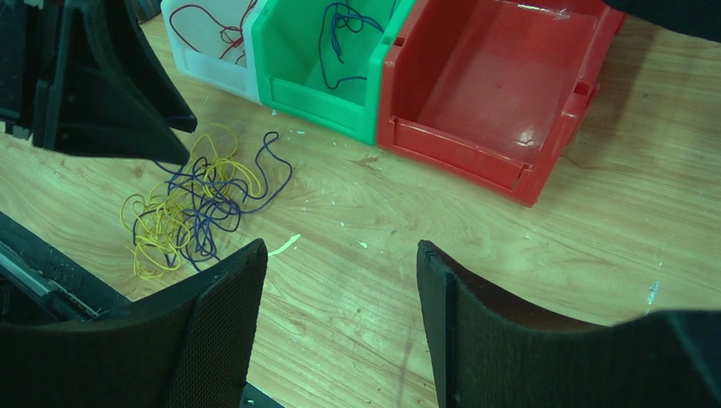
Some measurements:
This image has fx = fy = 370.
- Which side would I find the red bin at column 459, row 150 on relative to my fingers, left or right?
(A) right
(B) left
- (A)
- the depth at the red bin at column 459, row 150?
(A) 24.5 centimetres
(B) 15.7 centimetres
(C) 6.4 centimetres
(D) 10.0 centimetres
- (A)
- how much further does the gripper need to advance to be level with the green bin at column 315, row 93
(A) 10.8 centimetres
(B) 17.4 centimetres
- (B)
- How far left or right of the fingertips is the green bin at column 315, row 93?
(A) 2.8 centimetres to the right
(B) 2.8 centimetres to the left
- (B)
